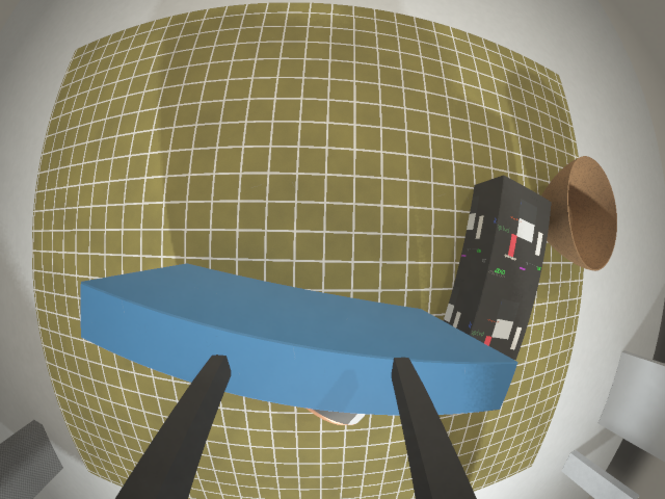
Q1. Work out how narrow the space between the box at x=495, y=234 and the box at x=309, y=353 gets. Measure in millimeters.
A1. 30

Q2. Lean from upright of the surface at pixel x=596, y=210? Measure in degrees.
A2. 21

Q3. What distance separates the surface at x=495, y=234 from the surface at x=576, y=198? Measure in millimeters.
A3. 219

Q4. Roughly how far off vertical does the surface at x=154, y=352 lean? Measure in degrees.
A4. 90

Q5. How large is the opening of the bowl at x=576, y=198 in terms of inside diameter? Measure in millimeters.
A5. 138

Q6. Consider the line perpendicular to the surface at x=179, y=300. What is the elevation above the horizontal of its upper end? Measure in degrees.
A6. 0

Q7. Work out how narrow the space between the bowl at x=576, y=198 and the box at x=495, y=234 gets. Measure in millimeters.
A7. 10

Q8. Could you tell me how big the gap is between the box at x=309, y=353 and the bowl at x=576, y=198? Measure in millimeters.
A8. 176

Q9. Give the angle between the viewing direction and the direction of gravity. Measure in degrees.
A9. 6

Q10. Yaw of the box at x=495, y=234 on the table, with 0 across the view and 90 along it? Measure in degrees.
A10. 75

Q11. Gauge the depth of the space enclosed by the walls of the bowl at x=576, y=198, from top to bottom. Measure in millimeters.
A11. 70

